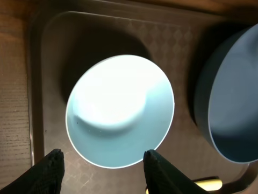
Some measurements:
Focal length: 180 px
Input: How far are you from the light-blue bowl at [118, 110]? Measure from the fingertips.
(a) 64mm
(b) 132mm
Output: b
